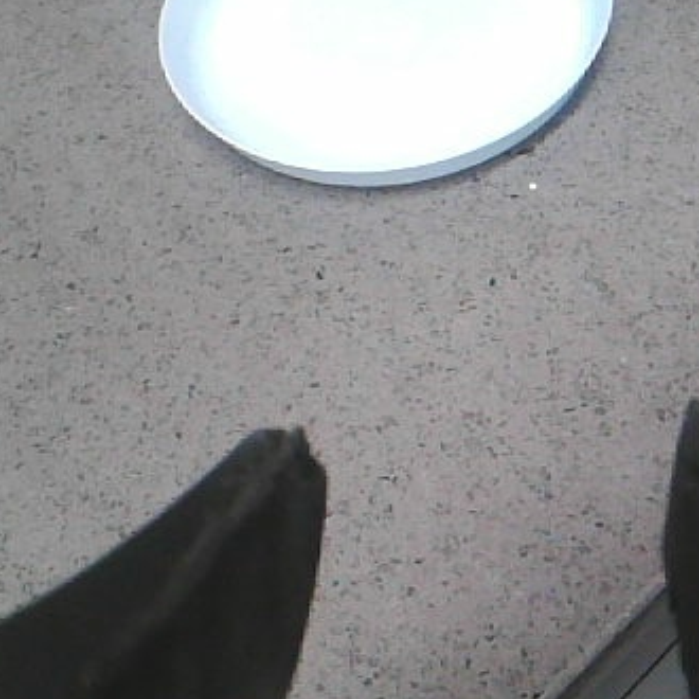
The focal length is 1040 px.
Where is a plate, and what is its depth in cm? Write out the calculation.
Pixel: (388, 22)
Edge pixels: (162, 23), (608, 23)
Size in pixels = 608 - 162 = 446 px
Real size ~ 18.0 cm
Distance = focal length * real size / size in pixels = 1040 * 18.0 / 446 = 42.0 cm
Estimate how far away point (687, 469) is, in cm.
12.2
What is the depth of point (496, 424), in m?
0.329
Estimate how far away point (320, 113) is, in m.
0.407
